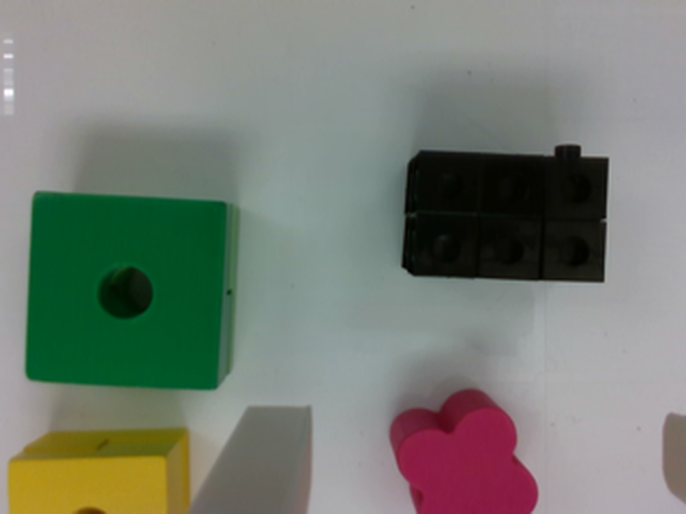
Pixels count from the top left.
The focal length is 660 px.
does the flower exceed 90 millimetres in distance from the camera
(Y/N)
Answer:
Y
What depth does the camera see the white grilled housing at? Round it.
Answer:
I can't see the white grilled housing here.
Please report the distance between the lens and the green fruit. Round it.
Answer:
I don't see a green fruit.
